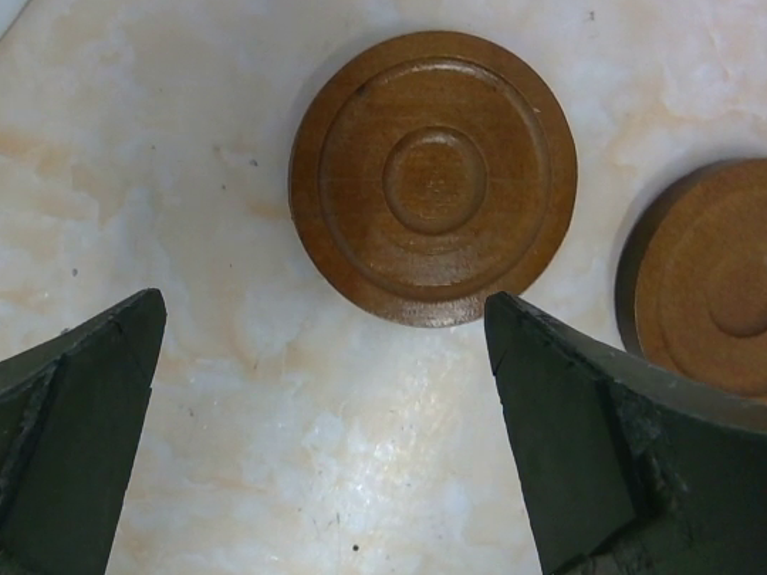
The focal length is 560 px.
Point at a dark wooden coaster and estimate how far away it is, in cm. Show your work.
Position in the image: (432, 176)
Edges: (330, 282), (537, 75)
Span in pixels = √((537 − 330)² + (282 − 75)²) = 293 px
True span ≈ 10.8 cm
Depth = focal length × true span / span in pixels = 560 × 10.8 / 293 = 20.6 cm
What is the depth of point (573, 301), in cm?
22.8
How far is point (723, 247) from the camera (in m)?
0.22
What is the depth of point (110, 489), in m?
0.12
